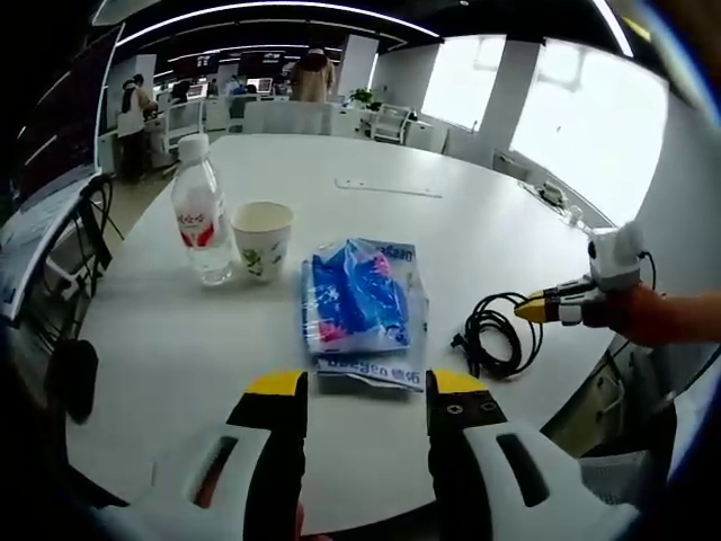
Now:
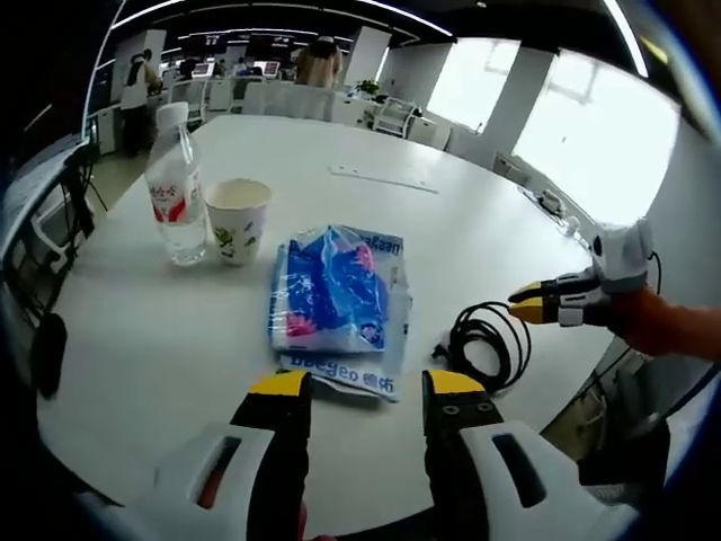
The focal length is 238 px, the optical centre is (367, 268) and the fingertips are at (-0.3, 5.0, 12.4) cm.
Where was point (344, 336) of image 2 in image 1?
[373, 337]
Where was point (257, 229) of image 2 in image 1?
[283, 248]
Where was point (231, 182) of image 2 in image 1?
[252, 205]
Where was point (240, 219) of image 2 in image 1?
[267, 240]
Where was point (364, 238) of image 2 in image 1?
[379, 248]
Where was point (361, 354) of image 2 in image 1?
[389, 352]
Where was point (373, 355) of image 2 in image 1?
[400, 352]
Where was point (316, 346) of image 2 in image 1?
[348, 348]
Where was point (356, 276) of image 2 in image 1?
[376, 284]
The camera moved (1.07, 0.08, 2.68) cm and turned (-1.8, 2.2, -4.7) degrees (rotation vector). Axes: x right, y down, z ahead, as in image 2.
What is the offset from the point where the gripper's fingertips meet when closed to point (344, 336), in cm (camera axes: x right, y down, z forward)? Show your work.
Same point in image 1: (373, 337)
Lens distortion: small
Without the rotation = (373, 337) rotated by (1.8, -2.2, 4.7) degrees = (359, 329)
Shift in x = 359 − 344 = 15 px
Pixels from centre = 359 − 367 = -8 px
Depth = (focal length × move right − pixels from centre × move ahead) / shift = (238 × 1.07 − (-8) × 2.68) / 15 = (254.66 − (-21.44)) / 15 = 276.1 / 15 = 18.4 cm
Right of the camera = (x − centre x) × depth / focal length = (344 − 367) × 18.4 / 238 = -1.8 cm
Down from the camera = (y − centre y) × depth / focal length = (336 − 268) × 18.4 / 238 = 5.3 cm
Offset = (right, down, depth) − fingertips = (-1.8, 5.3, 18.4) − (-0.3, 5.0, 12.4) = (-1.5, 0.3, 6.0) cm
Would closing now pinch that exact spot? no
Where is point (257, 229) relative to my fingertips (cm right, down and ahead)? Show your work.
Same point in image 1: (283, 248)
Lens distortion: too large to triangulate
Estimated depth ≈ 22.3 cm
Right of the camera ≈ -11.3 cm
Down from the camera ≈ -4.0 cm
Offset = (right, down, depth) − fingertips = (-11.3, -4.0, 22.3) − (-0.3, 5.0, 12.4) = (-11.0, -9.0, 9.9) cm
Would closing now pinch that exact spot? no
